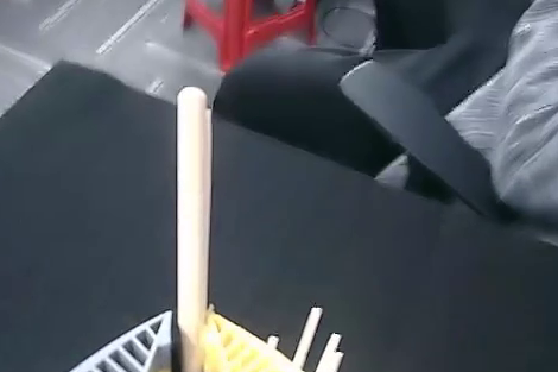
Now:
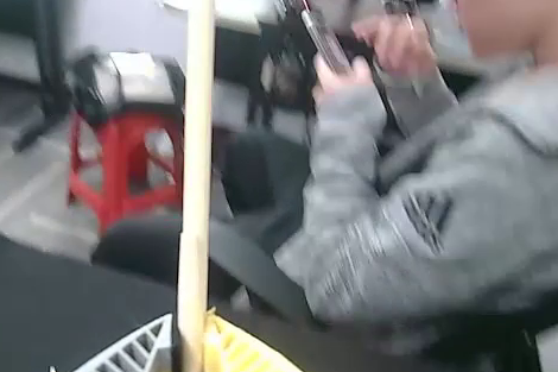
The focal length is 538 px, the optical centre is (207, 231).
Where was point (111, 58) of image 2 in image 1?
out of view
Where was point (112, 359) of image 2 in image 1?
on the gripper
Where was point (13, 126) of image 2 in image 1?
out of view
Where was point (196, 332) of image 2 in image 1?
moved
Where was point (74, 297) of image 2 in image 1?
hidden
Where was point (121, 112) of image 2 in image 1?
out of view
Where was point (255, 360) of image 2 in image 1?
on the gripper
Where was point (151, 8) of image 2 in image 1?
out of view
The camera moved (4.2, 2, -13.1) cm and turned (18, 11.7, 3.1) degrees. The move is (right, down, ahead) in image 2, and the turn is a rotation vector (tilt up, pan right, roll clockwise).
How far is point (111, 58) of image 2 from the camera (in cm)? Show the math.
In image 1: out of view, so can't triangulate
Depth: about 161.5 cm
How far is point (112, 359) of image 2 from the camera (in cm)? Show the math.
In image 1: it moves with the camera, so can't triangulate
Depth: about 11.1 cm
